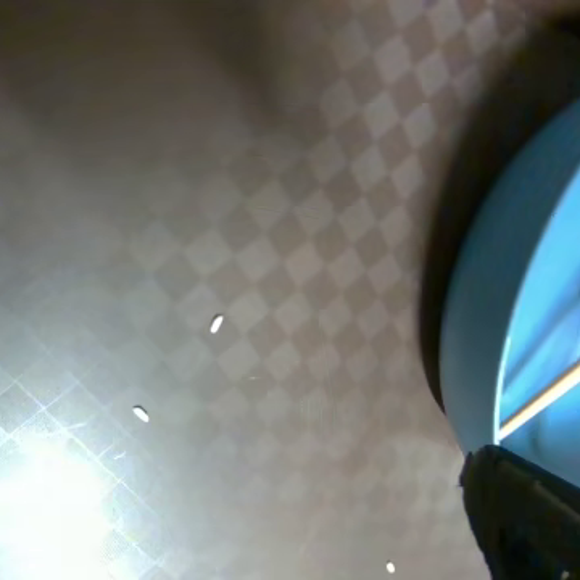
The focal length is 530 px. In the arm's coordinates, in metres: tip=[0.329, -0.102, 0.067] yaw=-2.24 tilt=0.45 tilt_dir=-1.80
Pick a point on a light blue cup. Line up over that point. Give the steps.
Light blue cup: pixel (522, 281)
Where the gripper would land: (119, 341)
Gap right in the picture ≈ 0.107 m
Gap up in the picture ≈ 0.021 m
Picture right, in the arm's axes = (cos(yaw), sin(yaw)) = (cos(-2.24), sin(-2.24)) = (-0.620, -0.784)
Picture up, in the arm's axes = (-sin(yaw), cos(yaw)) = (0.784, -0.620)
Move = gap right * picture right + gap up * picture up = 0.107 * (-0.620, -0.784) + 0.021 * (0.784, -0.620) = (-0.050, -0.097) m
New position = tip + move = (0.329, -0.102) + (-0.050, -0.097) = (0.279, -0.199) m
Distance to move = sqrt((-0.050)^2 + (-0.097)^2) = 0.109 m
Lined up before moving (within 0.02 m)? 0.109 >= 0.02, so no
